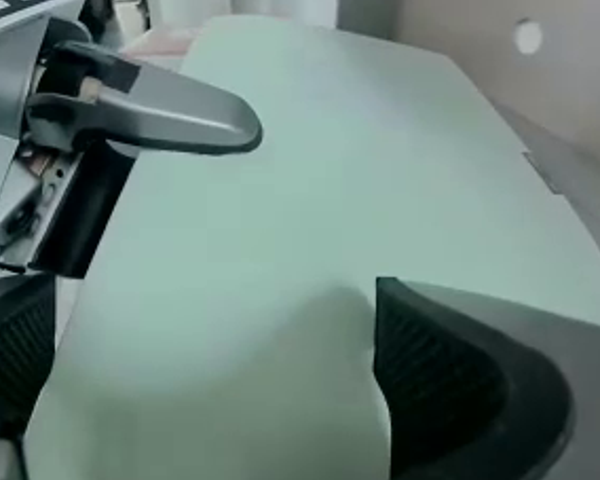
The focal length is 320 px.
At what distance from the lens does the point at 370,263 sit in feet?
0.40

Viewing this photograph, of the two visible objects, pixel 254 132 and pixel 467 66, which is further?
pixel 467 66

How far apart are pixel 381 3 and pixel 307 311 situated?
26.12 inches

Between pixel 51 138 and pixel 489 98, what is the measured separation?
583 mm

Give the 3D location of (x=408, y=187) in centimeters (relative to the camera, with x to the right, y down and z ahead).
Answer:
(4.7, -2.1, 14.1)

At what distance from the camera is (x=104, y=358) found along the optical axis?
83 millimetres

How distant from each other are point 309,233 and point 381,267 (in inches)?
1.15

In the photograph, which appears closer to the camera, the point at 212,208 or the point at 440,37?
the point at 212,208

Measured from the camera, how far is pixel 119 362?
0.274ft

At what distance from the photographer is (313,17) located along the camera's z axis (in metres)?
0.85

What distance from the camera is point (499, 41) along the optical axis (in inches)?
16.10

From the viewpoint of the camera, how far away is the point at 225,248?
0.11 metres

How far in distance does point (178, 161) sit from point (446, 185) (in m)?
0.12

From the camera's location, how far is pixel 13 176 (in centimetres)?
9.1

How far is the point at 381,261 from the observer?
12.4cm

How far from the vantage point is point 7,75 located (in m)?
0.08

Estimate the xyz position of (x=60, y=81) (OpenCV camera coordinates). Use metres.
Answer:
(-0.103, -0.063, 0.100)

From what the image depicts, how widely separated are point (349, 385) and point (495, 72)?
532 mm

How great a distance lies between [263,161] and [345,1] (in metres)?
0.57

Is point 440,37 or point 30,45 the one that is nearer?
point 30,45

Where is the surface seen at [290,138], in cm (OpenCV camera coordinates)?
(-0.3, -4.2, 13.2)
